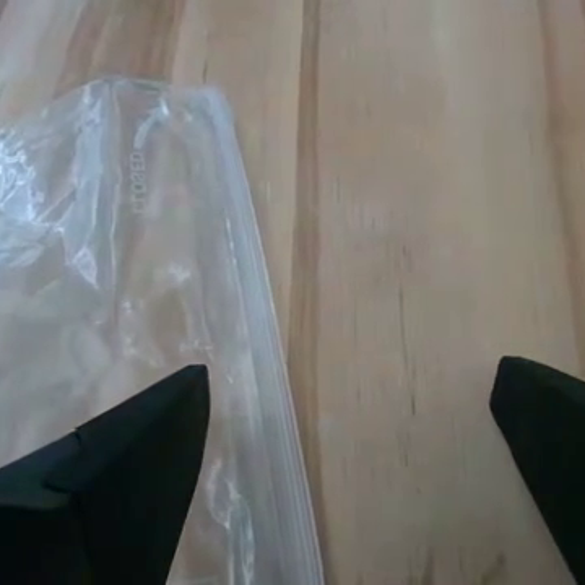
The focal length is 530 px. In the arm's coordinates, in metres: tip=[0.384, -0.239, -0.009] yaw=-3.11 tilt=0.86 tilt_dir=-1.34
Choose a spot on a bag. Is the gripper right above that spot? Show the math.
Bag: at (59, 366)
Spot straight below the gripper: (360, 401)
Gap right in the image ≈ -0.078 m
Gap up in the image ≈ 0.014 m
Image right, in the arm's axes = (cos(yaw), sin(yaw)) = (cos(-3.11), sin(-3.11)) = (-1.000, -0.032)
Image up, in the arm's axes = (-sin(yaw), cos(yaw)) = (0.032, -1.000)
Move = gap right * image right + gap up * image up = -0.078 * (-1.000, -0.032) + 0.014 * (0.032, -1.000) = (0.078, -0.012) m
New position = tip + move = (0.384, -0.239) + (0.078, -0.012) = (0.462, -0.251) m
Distance to move = sqrt(0.078^2 + (-0.012)^2) = 0.079 m
Lined up (within 0.02 m)? 0.079 >= 0.02, so no
